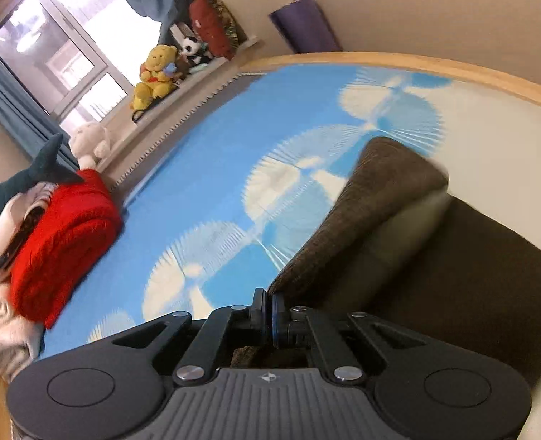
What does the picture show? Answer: A black gripper reaches over a bed with a blue and white patterned sheet, a dark crumpled cloth, a red cushion-like item and some plush toys near the window.
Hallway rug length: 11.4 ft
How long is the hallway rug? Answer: The hallway rug is 11.4 ft long.
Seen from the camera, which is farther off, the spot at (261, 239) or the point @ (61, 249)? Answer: point @ (61, 249)
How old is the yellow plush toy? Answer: Can't tell from the photo.
